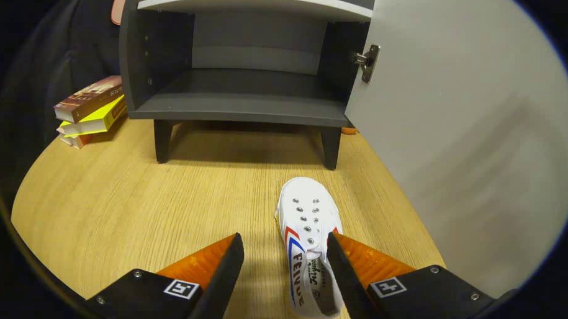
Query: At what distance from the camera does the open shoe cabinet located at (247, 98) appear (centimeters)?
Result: 28.5 cm
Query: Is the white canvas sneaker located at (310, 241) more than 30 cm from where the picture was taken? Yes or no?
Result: No
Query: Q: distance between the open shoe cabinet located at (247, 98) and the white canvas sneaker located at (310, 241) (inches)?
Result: 9.2 in
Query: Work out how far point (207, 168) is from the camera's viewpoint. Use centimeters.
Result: 30.6 cm
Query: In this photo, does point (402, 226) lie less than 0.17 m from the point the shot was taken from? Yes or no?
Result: No
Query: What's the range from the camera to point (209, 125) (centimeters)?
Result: 41.3 cm
